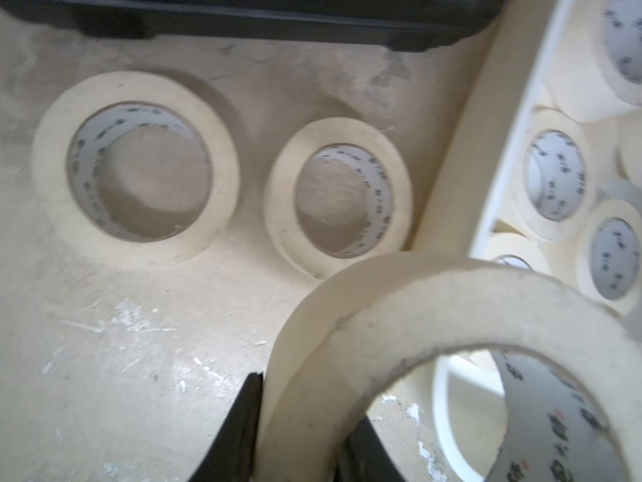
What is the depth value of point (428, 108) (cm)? 27 cm from the camera.
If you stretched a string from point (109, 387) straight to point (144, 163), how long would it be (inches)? roughly 6 in
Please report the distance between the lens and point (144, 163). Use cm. That's 19 cm.
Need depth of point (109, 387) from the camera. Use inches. Approximately 7 in.
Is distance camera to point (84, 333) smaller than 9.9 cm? No.
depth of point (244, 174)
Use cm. Looks like 21 cm.
